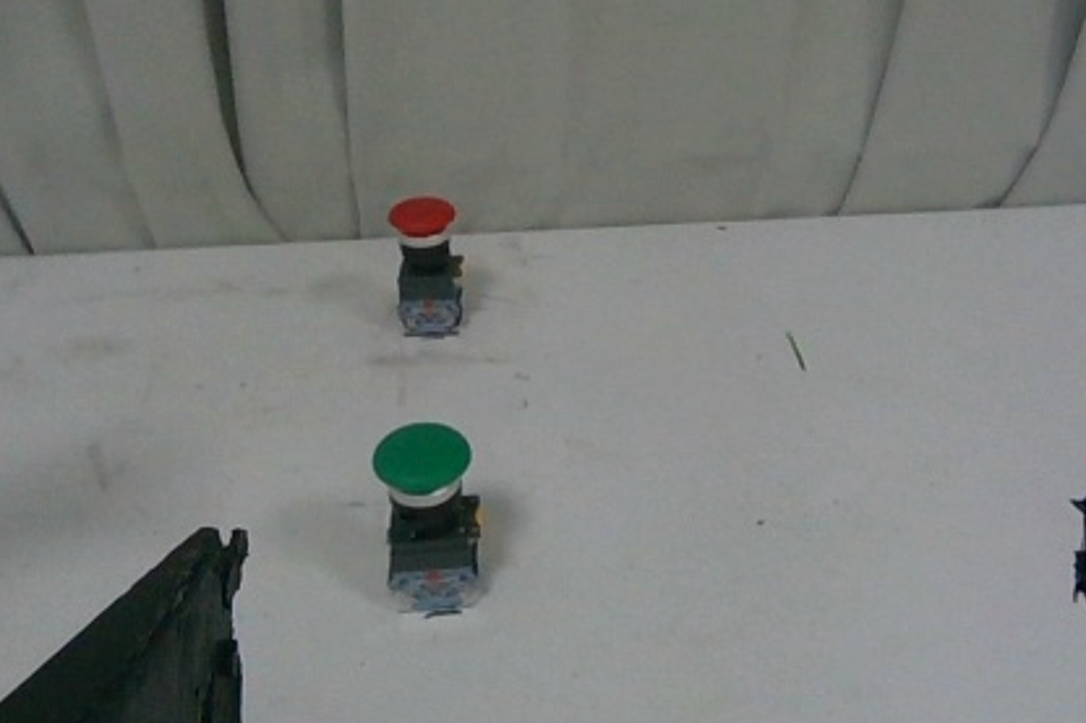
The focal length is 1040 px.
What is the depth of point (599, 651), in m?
0.418
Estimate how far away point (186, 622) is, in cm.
8.7
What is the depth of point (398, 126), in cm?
66.3
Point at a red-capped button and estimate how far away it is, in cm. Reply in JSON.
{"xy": [424, 215], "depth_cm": 58.8}
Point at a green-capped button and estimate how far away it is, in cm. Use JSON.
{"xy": [418, 458], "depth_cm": 40.5}
